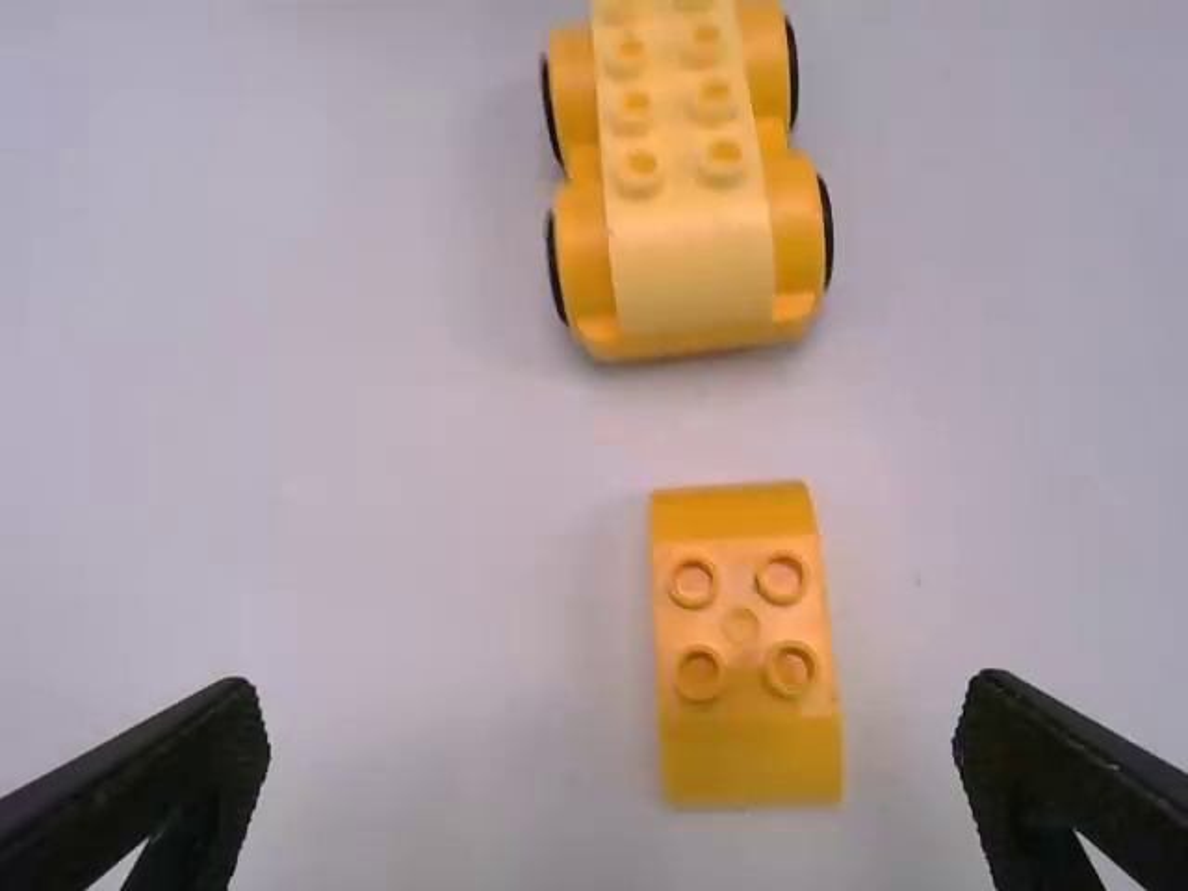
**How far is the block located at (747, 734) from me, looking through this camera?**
~4.9 inches

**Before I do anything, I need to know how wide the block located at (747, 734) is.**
~1.2 inches

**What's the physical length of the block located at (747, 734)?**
~2.3 inches

